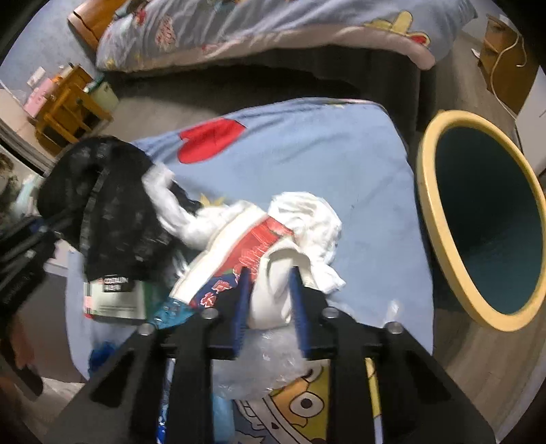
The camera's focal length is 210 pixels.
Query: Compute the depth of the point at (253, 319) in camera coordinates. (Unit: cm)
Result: ~10.3 cm
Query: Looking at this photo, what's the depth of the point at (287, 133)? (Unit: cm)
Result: ~21.9 cm
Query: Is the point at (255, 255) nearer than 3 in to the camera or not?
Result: no
